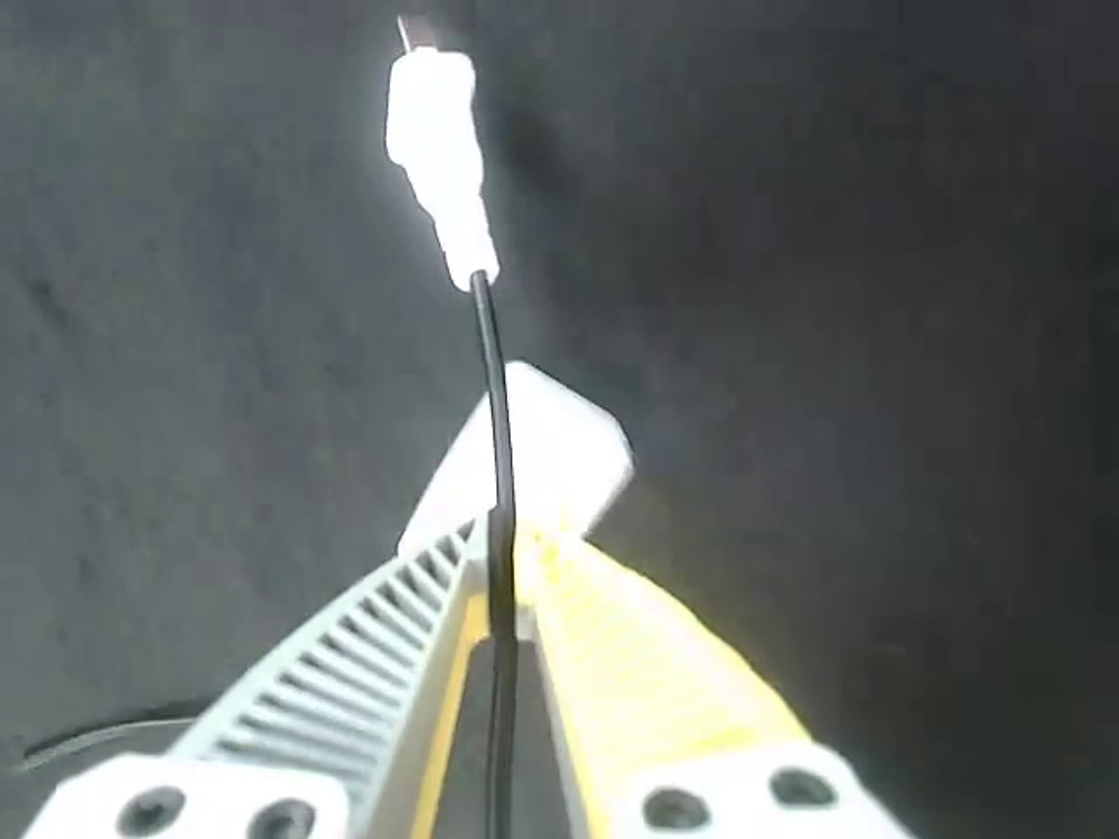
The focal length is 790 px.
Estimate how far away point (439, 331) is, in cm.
17.9
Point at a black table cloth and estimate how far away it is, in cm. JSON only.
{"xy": [875, 264], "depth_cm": 17.1}
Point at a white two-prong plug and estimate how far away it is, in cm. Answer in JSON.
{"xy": [437, 130], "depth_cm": 13.8}
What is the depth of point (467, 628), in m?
0.111
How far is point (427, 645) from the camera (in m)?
0.097
